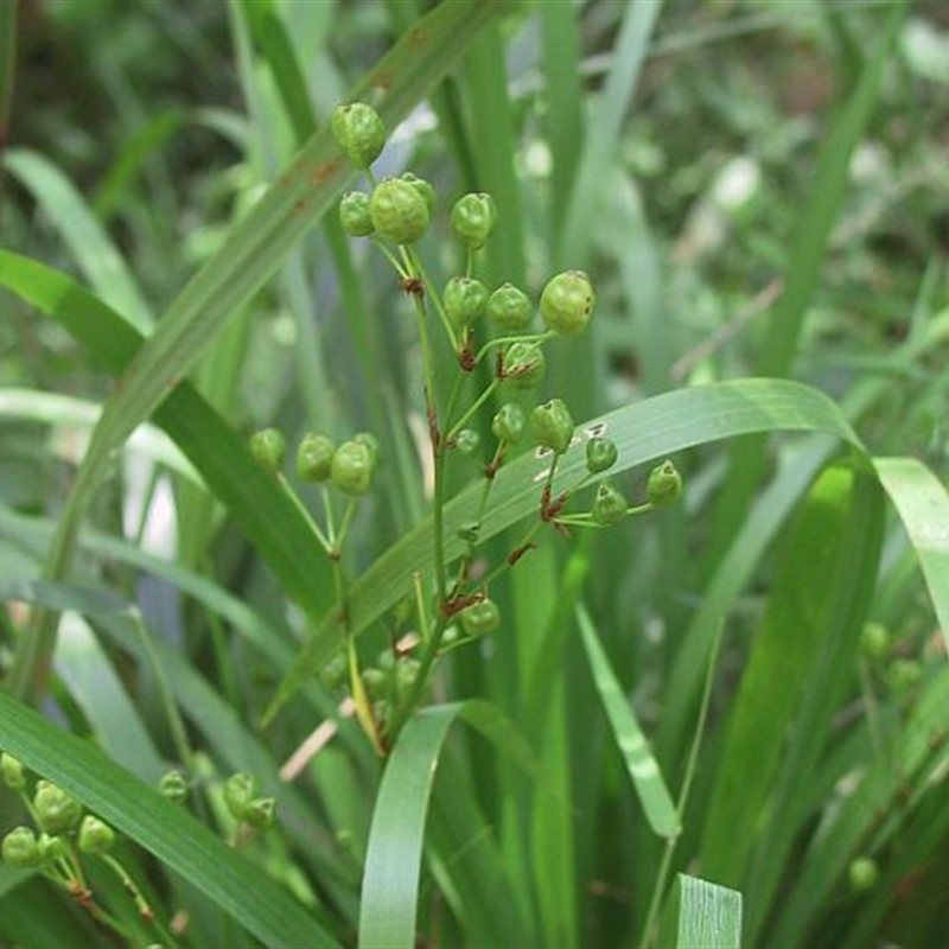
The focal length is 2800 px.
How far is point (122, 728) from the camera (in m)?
0.423
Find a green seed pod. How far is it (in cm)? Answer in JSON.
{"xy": [399, 211], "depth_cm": 30.7}
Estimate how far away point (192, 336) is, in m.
0.385
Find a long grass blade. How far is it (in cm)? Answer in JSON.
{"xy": [629, 737], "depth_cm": 38.1}
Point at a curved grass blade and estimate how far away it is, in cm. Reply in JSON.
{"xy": [522, 484], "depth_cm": 35.1}
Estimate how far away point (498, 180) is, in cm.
42.2
